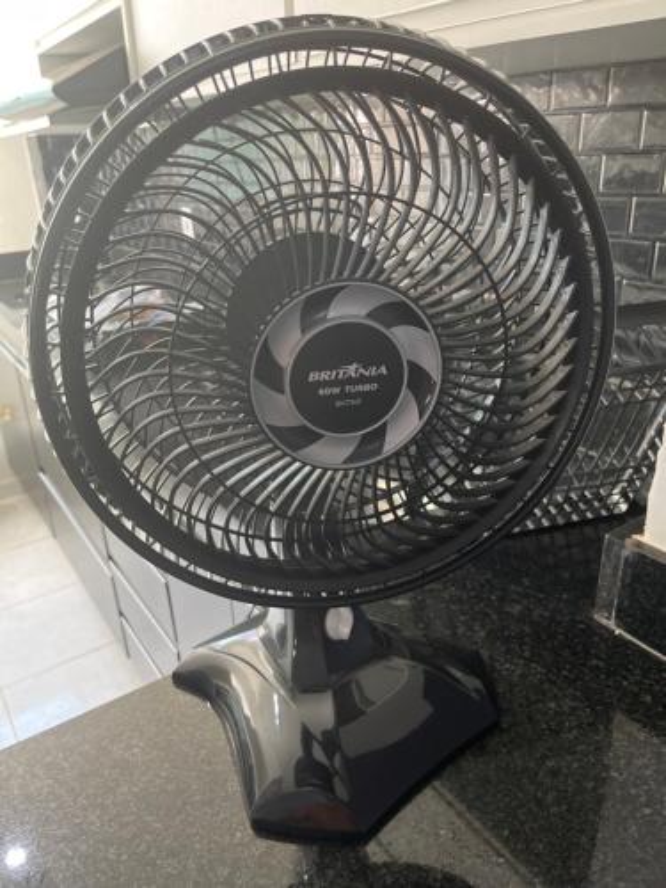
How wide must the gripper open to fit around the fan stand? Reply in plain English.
219 millimeters, roughly.

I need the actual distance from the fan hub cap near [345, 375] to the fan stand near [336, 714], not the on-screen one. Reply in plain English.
Roughly 261 millimeters.

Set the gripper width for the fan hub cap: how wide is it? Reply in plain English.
Looks like 108 millimeters.

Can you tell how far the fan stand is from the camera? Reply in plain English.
It's 739 millimeters away.

